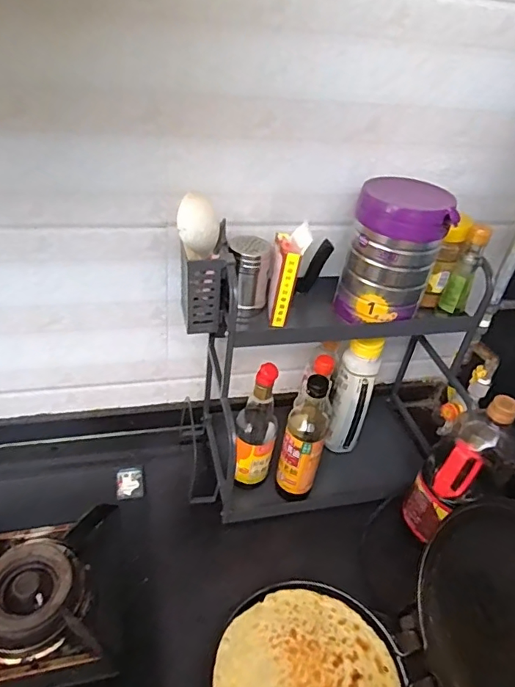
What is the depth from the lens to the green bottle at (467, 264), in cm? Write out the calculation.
Opposite edges: (480, 225), (448, 314)
Real size across the line of sight ≈ 14.2 cm
Apparent size = √((480 - 448)² + (314 - 225)²) = 95 px
Focal length ≈ 490 px
Depth = focal length × real size / apparent size = 490 × 14.2 / 95 = 73.2 cm
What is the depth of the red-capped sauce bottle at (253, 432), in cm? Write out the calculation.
Opposite edges: (261, 363), (255, 486)
Real size across the line of sight ≈ 19.9 cm
Apparent size = √((261 - 255)² + (486 - 363)²) = 123 px
Depth = focal length × real size / apparent size = 490 × 19.9 / 123 = 79.3 cm
